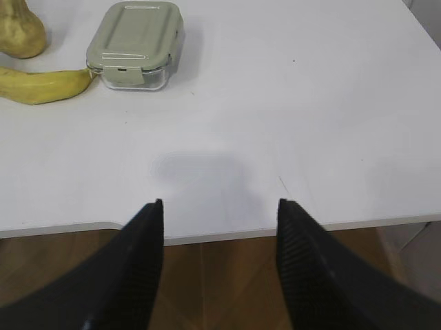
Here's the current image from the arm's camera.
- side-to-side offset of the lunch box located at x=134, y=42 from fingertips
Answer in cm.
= left by 9.7
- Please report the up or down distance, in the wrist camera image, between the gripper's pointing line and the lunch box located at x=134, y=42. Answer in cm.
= up by 2.3
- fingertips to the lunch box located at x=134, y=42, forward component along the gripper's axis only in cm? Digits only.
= 34.1
